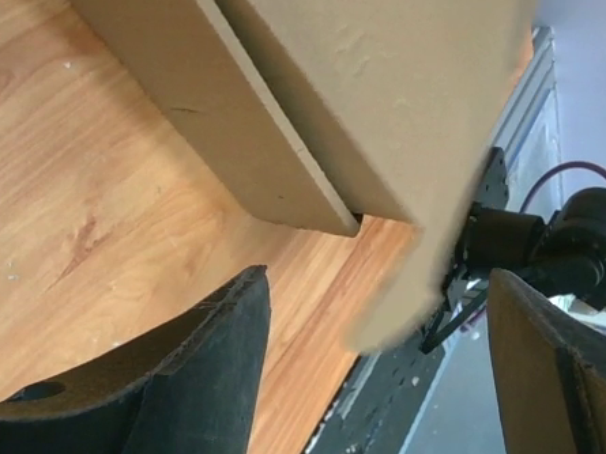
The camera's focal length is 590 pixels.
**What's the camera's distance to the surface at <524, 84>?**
0.610 m

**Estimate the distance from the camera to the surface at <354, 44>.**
0.204 m

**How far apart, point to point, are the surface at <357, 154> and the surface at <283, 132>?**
0.027 m

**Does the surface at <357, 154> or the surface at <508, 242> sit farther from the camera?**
The surface at <508, 242>

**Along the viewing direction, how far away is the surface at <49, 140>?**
0.210 m

